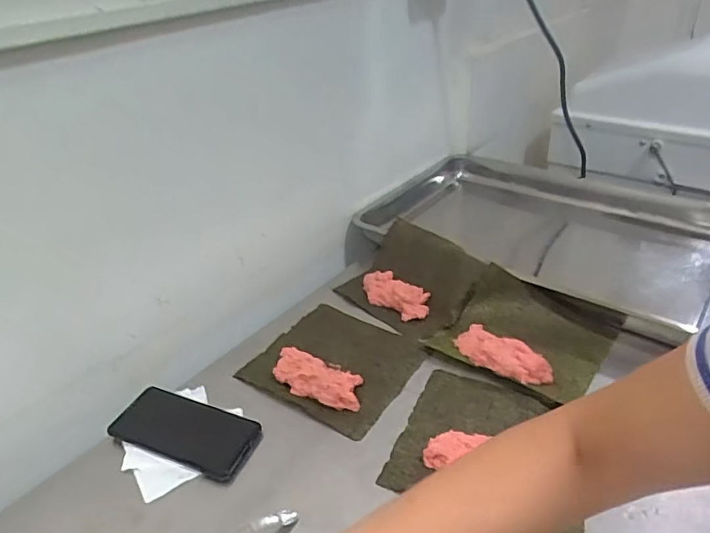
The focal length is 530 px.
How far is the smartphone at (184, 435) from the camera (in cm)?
60.3
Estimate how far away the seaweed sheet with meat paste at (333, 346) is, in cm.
68.4
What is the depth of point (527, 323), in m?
0.671
